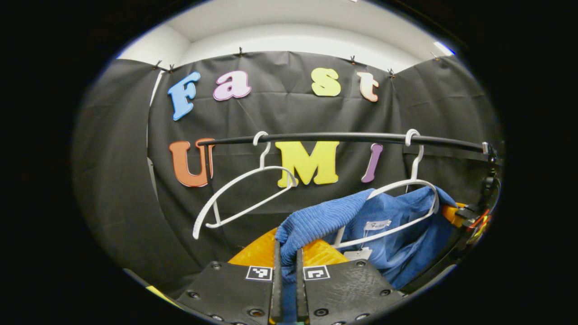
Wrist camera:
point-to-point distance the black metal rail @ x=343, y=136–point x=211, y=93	703 mm
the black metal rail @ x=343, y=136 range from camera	209 mm
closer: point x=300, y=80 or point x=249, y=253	point x=249, y=253
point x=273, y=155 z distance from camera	665 mm
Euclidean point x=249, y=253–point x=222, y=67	889 mm
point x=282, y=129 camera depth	659 mm
